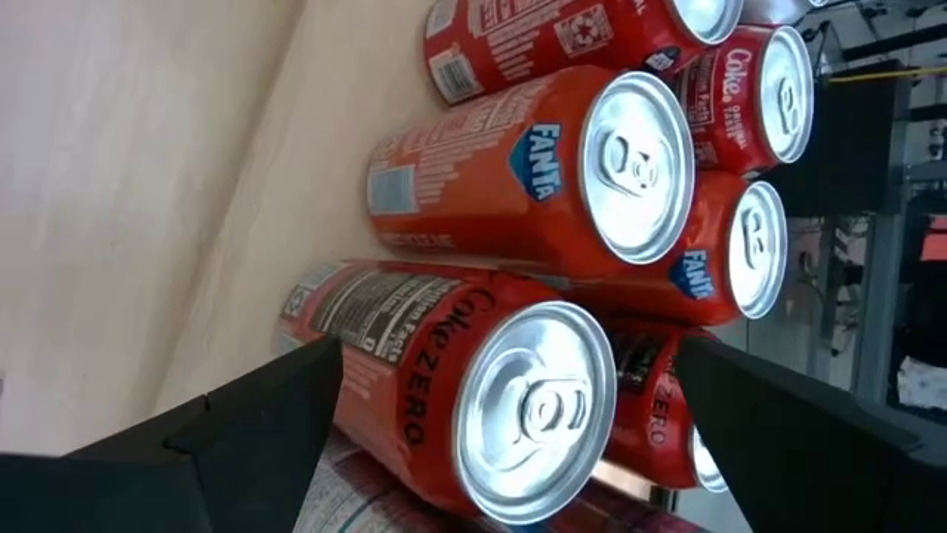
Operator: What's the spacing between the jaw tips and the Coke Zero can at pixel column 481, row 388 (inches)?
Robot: The fingertips are 0.5 in from the Coke Zero can at pixel column 481, row 388.
